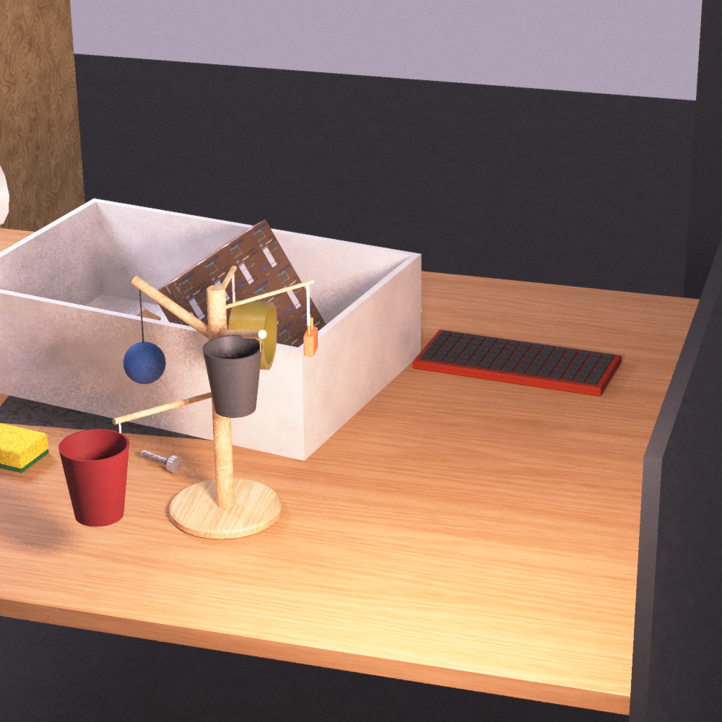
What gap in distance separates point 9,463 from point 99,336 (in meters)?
0.236

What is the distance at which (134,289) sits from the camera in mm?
3328

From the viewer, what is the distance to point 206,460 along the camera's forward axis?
281.6 centimetres

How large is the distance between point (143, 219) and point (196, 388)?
51.2cm

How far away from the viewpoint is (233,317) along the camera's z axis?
2.620 m

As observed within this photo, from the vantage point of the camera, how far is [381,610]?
2.449m

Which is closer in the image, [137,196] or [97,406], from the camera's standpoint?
[97,406]

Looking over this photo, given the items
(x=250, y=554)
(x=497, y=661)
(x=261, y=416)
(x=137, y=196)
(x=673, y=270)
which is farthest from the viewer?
(x=137, y=196)

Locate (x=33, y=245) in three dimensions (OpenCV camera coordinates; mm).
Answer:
(-521, -183, 3151)

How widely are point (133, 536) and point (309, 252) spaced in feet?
2.284

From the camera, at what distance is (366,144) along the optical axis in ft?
22.305

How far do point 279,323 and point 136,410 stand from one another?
0.284 metres

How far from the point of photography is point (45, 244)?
318.2 centimetres

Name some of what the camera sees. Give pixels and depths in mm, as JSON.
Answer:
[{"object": "bolt", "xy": [170, 462], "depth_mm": 2770}, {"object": "plug", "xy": [310, 340], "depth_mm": 2580}]

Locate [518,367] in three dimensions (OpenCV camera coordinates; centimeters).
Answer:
(24.2, 0.9, 305.0)

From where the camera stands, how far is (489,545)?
259.1 centimetres

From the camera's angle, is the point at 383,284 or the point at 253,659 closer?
the point at 383,284

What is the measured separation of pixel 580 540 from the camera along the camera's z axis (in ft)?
8.530
